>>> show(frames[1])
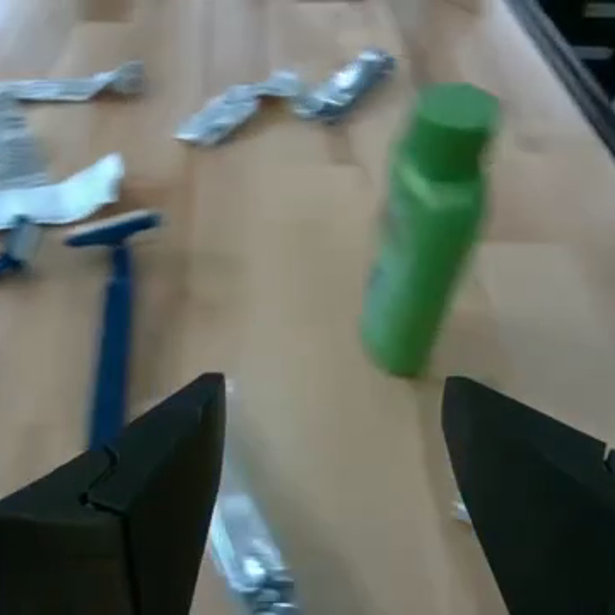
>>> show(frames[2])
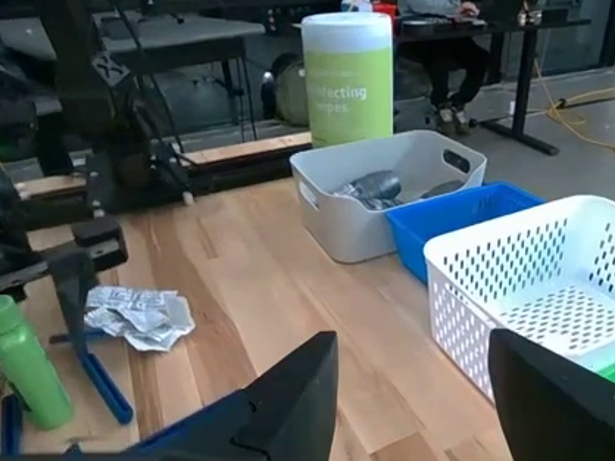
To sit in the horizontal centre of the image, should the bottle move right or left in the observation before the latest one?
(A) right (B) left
(B) left
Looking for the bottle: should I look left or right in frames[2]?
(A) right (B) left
(B) left
